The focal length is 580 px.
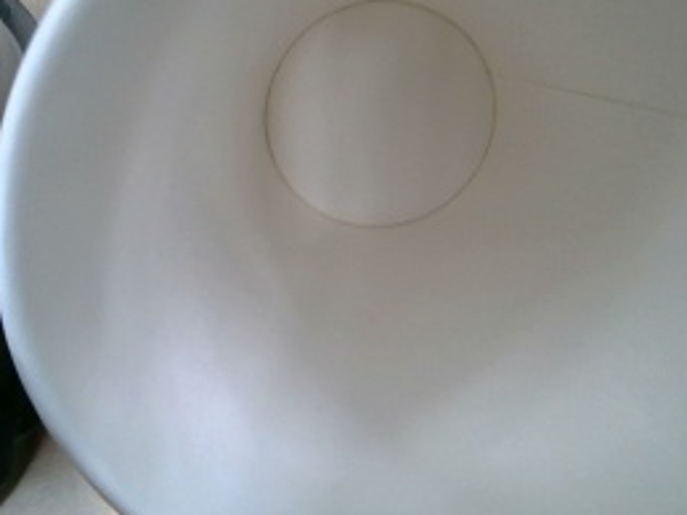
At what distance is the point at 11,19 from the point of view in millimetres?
189

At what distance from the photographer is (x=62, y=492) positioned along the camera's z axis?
181 millimetres

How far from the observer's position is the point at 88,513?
0.594 feet

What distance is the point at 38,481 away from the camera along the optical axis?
180 mm
